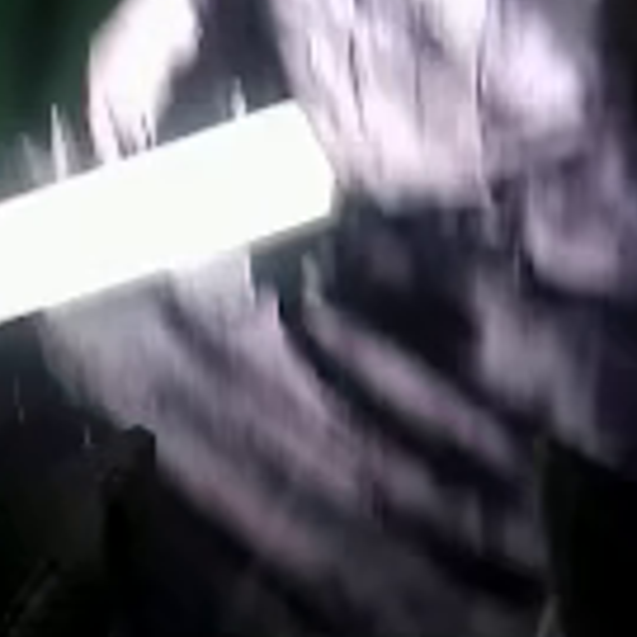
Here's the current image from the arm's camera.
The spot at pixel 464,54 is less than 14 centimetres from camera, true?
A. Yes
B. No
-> B. No
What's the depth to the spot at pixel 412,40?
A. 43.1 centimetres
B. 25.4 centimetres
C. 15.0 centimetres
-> B. 25.4 centimetres
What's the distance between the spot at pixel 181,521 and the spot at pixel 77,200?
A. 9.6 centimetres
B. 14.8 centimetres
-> A. 9.6 centimetres
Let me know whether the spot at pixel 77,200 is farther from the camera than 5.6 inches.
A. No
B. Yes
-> B. Yes
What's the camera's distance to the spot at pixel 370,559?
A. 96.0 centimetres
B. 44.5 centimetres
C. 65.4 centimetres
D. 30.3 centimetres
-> D. 30.3 centimetres
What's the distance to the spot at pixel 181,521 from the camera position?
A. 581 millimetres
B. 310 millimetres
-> B. 310 millimetres
